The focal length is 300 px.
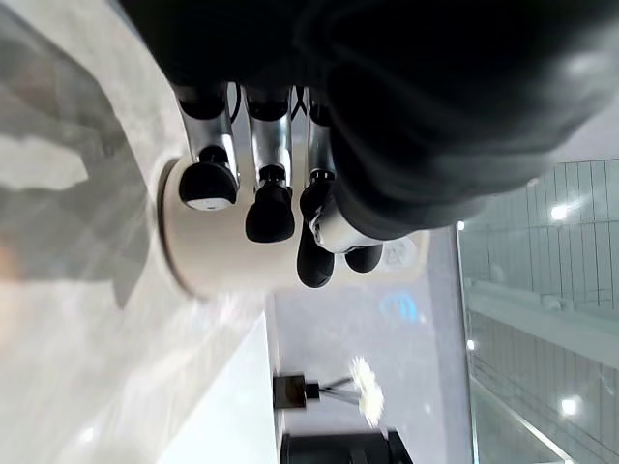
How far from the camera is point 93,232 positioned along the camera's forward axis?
0.308 feet

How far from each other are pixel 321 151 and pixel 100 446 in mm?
128

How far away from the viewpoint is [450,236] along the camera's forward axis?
605 millimetres

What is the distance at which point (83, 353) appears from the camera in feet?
0.28

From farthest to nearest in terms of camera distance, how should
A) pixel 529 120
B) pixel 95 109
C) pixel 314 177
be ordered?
pixel 314 177
pixel 95 109
pixel 529 120

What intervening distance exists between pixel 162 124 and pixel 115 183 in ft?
0.17

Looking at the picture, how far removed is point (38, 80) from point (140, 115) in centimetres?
5.0

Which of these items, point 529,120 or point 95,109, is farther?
point 95,109

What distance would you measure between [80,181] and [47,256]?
2.5cm

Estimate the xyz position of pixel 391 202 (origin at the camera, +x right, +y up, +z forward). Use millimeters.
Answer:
(18, 11, 73)

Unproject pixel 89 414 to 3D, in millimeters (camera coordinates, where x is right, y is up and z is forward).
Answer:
(-65, -48, 87)

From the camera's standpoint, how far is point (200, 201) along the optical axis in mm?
122

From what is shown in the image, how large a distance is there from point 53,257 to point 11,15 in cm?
5.8

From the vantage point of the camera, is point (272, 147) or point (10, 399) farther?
point (272, 147)

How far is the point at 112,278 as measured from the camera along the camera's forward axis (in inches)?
4.00

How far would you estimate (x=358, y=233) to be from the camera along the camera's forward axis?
0.324ft

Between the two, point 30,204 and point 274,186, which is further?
point 274,186

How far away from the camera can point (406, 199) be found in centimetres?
7.0

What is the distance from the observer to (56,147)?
0.266 feet

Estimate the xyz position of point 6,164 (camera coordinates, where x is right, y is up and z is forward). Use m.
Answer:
(-0.069, 0.019, 0.067)

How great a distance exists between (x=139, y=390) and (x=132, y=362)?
0.01 metres

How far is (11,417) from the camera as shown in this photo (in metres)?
0.06

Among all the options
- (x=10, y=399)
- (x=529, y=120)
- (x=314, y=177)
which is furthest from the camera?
(x=314, y=177)
